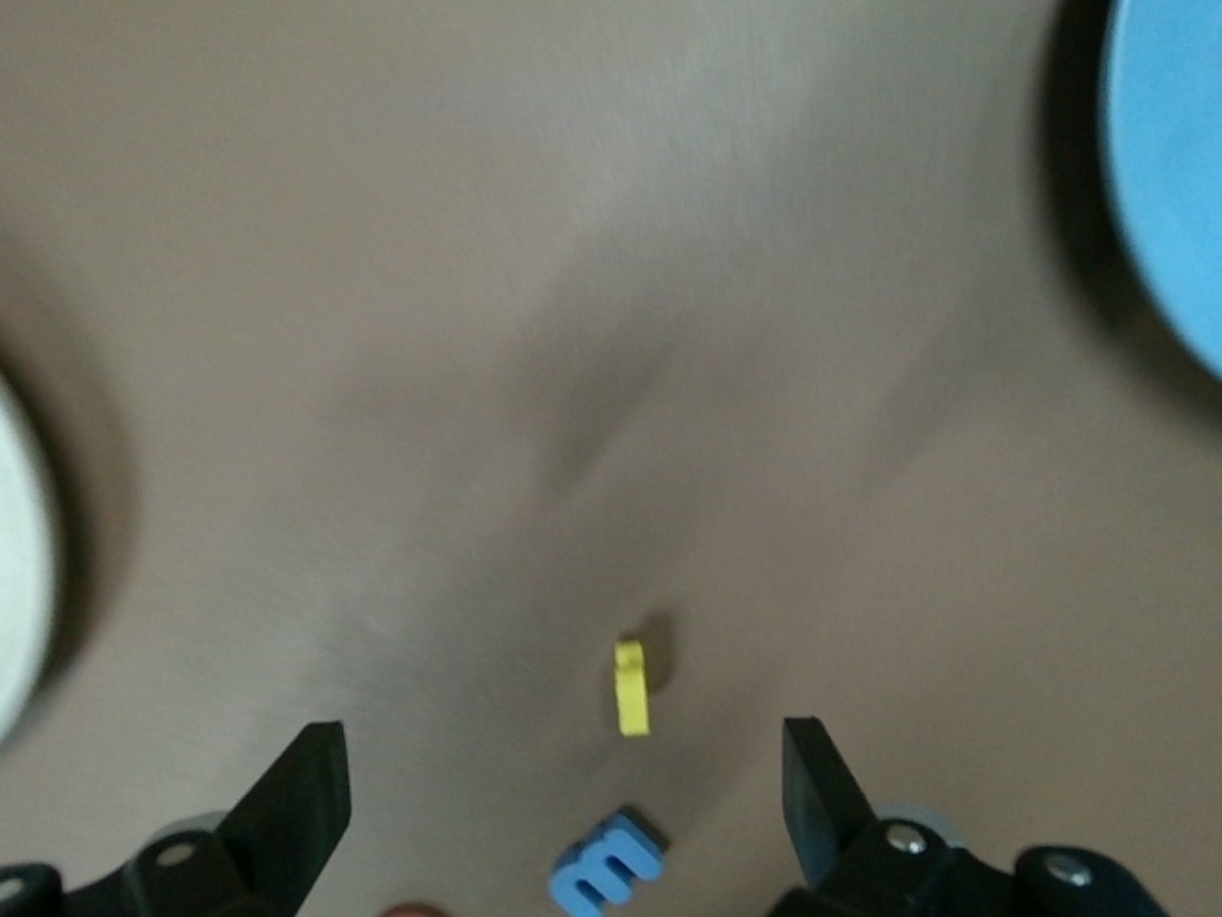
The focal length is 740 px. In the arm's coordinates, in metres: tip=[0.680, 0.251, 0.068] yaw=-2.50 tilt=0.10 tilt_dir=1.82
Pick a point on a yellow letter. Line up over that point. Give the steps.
Yellow letter: pixel (634, 688)
Spot straight below the gripper: (587, 602)
Error right in the picture ≈ 0.015 m
Error up in the picture ≈ -0.019 m
Picture right, in the arm's axes = (cos(yaw), sin(yaw)) = (cos(-2.50), sin(-2.50)) = (-0.801, -0.598)
Picture up, in the arm's axes = (-sin(yaw), cos(yaw)) = (0.598, -0.801)
Move = error right × picture right + error up × picture up = 0.015 × (-0.801, -0.598) + (-0.019) × (0.598, -0.801) = (-0.023, 0.006) m
Target = tip + move = (0.680, 0.251) + (-0.023, 0.006) = (0.657, 0.257) m
Length of the move = √((-0.023)² + 0.006²) = 0.024 m
Lined up already (within 0.02 m)? 0.024 ≥ 0.02, so no
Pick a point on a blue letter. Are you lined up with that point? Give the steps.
Blue letter: pixel (611, 864)
Spot straight below the gripper: (587, 602)
Error right in the picture ≈ 0.007 m
Error up in the picture ≈ -0.093 m
Picture right, in the arm's axes = (cos(yaw), sin(yaw)) = (cos(-2.50), sin(-2.50)) = (-0.801, -0.598)
Picture up, in the arm's axes = (-sin(yaw), cos(yaw)) = (0.598, -0.801)
Move = error right × picture right + error up × picture up = 0.007 × (-0.801, -0.598) + (-0.093) × (0.598, -0.801) = (-0.061, 0.070) m
Target = tip + move = (0.680, 0.251) + (-0.061, 0.070) = (0.619, 0.321) m
Length of the move = √((-0.061)² + 0.070²) = 0.093 m
Lined up (within 0.02 m)? 0.093 ≥ 0.02, so no
